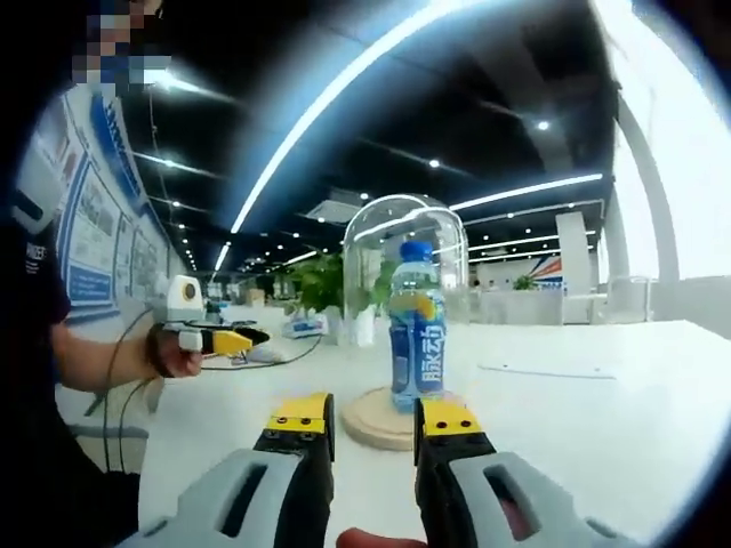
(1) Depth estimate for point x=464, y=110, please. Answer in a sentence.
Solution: The camera is 2.06 m from point x=464, y=110.
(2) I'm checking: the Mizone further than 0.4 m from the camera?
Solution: no
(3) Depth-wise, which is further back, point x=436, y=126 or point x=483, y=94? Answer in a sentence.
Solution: Point x=436, y=126 is the farther one.
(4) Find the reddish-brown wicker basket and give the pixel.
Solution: I can't find the reddish-brown wicker basket in this picture.
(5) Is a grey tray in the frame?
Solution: no
